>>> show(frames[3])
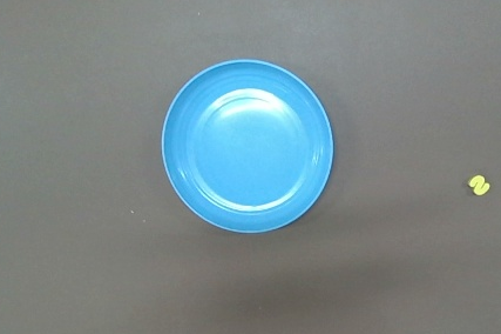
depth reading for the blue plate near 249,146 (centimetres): 54.3
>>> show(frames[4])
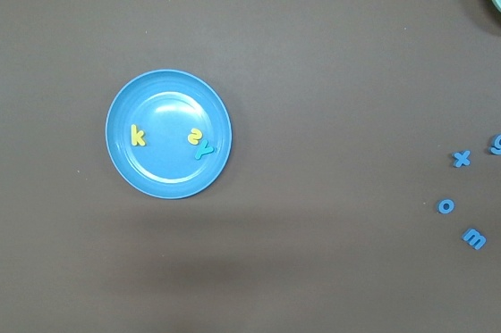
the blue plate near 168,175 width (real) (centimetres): 19.8
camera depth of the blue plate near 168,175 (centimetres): 57.3
